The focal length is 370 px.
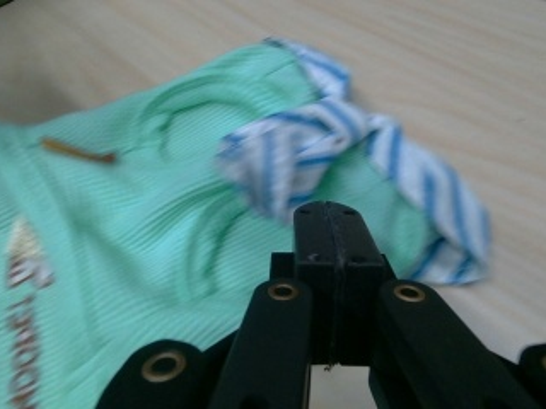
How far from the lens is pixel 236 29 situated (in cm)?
23.5

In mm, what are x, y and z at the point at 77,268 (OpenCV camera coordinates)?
(-82, 27, 157)

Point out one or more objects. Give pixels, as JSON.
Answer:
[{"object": "striped collar", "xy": [335, 145]}]

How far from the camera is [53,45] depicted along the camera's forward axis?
247 millimetres

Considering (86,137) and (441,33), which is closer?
(86,137)

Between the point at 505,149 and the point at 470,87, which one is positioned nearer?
the point at 505,149

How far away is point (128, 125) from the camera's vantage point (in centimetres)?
19.4

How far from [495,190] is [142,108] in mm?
175

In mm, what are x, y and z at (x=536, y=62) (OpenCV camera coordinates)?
(144, -78, 195)

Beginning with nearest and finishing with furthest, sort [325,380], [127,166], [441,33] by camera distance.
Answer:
[325,380]
[127,166]
[441,33]

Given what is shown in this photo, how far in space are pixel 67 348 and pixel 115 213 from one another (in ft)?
0.18

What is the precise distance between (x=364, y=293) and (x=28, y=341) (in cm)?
14.4

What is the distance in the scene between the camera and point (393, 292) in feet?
0.22

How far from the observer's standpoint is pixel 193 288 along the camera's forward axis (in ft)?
0.46

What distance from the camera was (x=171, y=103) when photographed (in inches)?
7.64

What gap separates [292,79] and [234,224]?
7.8cm

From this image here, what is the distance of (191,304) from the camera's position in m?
0.13

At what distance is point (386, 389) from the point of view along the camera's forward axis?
0.06m
